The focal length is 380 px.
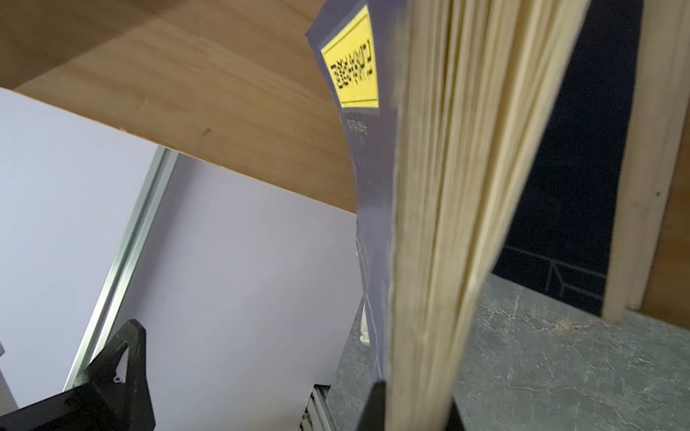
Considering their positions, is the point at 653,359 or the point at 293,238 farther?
the point at 293,238

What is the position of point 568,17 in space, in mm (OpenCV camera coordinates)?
(31, -25, 46)

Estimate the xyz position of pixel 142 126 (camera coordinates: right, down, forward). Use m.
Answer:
(-0.106, -0.046, 0.222)

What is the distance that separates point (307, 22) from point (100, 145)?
19.90 inches

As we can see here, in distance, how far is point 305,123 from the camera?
24.9 cm

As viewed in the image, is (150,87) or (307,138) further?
(307,138)

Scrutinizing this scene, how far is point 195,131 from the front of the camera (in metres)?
0.230

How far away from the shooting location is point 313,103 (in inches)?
9.80

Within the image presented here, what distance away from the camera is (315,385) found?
79.4 cm

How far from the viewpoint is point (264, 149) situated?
0.796 feet

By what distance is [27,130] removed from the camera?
0.598 meters

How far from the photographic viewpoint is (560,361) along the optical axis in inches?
13.21

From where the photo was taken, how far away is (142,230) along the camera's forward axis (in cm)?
64.2

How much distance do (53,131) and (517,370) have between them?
0.679 meters

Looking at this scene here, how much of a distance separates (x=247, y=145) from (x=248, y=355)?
23.05 inches

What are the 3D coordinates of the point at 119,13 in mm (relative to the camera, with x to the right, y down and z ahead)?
(-115, -99, 212)

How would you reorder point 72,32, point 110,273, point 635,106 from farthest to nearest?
1. point 110,273
2. point 72,32
3. point 635,106

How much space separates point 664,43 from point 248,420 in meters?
0.830

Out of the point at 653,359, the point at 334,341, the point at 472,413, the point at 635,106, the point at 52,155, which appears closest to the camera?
the point at 635,106

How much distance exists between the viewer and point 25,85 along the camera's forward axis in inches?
8.06

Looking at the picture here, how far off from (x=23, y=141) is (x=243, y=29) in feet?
1.730

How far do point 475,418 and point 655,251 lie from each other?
37.4cm
